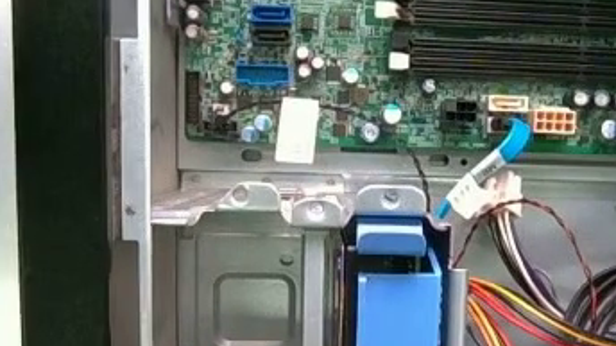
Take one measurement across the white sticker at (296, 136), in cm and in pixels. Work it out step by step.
True size ~ 2.3 cm
Endpoints: (294, 162), (300, 99)
Size in pixels = sqrt((300 - 294)**2 + (162 - 99)**2) = 63 px
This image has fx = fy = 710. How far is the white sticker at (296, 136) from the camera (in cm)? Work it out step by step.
Distance = focal length * true size / size in pixels = 710 * 2.3 / 63 = 25.9 cm
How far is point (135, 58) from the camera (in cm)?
15.6
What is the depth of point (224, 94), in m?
0.301
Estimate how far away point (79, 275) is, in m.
0.155
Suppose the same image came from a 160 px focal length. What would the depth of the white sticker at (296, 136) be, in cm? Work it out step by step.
Distance = focal length * true size / size in pixels = 160 * 2.3 / 63 = 5.8 cm
